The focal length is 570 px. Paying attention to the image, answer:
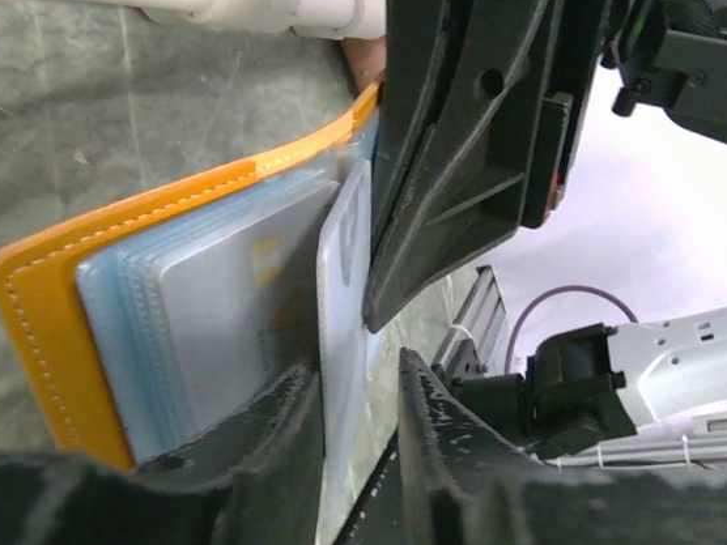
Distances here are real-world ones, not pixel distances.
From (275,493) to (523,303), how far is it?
70.4 cm

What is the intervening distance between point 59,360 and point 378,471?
11.57 inches

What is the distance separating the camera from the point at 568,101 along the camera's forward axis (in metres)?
0.19

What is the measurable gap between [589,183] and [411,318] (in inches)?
12.84

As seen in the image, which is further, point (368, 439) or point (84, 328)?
point (368, 439)

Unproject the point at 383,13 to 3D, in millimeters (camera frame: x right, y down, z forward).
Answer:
(15, -181, 400)

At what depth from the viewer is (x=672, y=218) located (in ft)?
2.07

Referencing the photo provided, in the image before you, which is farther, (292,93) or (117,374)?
(292,93)

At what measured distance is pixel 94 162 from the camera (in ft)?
0.74

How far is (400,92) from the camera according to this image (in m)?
0.17

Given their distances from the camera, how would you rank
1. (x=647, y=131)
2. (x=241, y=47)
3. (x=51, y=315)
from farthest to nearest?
(x=647, y=131)
(x=241, y=47)
(x=51, y=315)

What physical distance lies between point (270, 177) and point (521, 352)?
69.3cm

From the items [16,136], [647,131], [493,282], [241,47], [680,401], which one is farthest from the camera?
[493,282]

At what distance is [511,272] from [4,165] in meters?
0.63

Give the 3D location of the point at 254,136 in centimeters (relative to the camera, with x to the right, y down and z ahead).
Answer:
(-6.2, -7.7, 32.8)

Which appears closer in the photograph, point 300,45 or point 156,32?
point 156,32

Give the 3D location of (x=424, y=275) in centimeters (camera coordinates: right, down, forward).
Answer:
(2.1, 0.1, 18.8)

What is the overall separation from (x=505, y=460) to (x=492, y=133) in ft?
0.47

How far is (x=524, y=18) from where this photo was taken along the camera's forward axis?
16.0 centimetres

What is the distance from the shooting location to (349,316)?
153 mm

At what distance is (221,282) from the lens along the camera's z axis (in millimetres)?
117

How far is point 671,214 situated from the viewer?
0.63 meters

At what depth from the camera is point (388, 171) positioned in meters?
0.17
